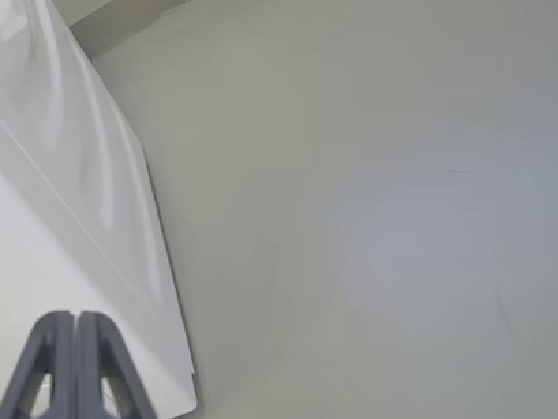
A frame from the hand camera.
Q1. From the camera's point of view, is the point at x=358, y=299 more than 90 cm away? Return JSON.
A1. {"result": false}

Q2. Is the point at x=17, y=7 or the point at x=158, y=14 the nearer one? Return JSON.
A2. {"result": "point at x=17, y=7"}

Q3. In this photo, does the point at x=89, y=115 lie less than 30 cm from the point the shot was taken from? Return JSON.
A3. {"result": false}

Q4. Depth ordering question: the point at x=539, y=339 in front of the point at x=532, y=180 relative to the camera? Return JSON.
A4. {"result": true}

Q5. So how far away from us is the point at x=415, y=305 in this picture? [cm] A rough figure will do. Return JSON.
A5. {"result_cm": 55}

